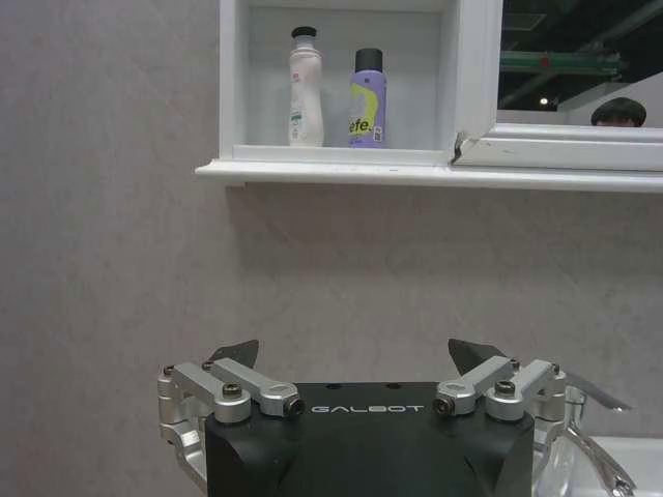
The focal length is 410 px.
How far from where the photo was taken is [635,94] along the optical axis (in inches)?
20.15

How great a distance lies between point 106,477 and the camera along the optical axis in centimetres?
63.4

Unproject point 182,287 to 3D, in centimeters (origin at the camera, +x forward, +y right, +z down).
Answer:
(60.7, -22.5, 5.0)

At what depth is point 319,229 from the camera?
59.9 cm

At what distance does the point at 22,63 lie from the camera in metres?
0.579

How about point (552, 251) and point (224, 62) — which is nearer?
point (224, 62)

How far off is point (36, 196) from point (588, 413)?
900 millimetres

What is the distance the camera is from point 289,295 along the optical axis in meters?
0.608

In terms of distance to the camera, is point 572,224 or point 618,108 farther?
point 572,224

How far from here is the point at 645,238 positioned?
60.1cm

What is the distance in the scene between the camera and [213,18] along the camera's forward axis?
0.575 m

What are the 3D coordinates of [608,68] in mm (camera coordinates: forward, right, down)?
(508, 347, -233)

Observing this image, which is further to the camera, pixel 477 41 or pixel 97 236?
pixel 97 236

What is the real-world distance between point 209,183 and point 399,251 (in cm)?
29.5

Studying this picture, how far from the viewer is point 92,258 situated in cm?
60.3

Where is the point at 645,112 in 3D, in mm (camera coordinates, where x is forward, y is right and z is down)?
(515, 399, -181)

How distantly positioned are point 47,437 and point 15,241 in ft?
1.007

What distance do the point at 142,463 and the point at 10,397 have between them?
225mm

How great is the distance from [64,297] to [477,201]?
632 millimetres

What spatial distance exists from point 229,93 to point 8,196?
0.387 metres

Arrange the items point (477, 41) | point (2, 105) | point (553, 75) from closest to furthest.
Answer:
point (477, 41)
point (553, 75)
point (2, 105)

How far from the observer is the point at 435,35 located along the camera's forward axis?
1.873 ft

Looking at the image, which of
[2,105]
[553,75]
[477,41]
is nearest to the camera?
[477,41]
